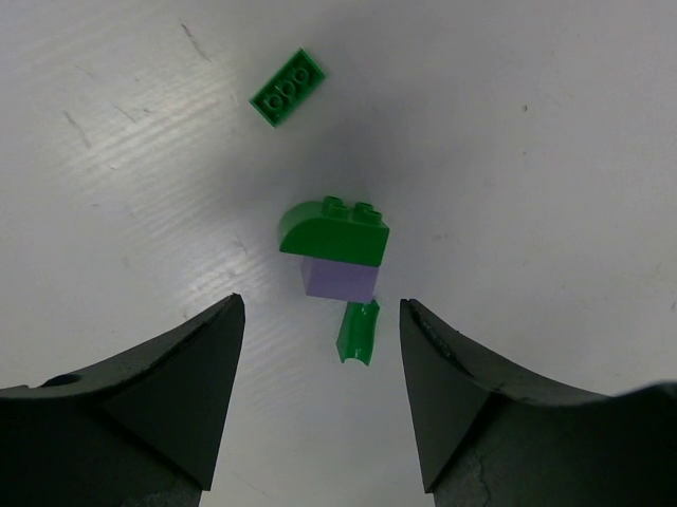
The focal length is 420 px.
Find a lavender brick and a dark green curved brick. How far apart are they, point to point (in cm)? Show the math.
Lavender brick: at (339, 280), depth: about 19.2 cm
Dark green curved brick: at (333, 232), depth: about 18.4 cm
Gap across the image: about 2.2 cm
Depth gap = 19.2 - 18.4 = 0.8 cm
Straight-line distance = sqrt(gap across the image^2 + depth gap^2) = sqrt(2.2^2 + 0.8^2) = 2.3 cm
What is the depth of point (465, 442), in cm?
7.9
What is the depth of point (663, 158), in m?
0.229
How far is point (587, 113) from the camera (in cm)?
21.3
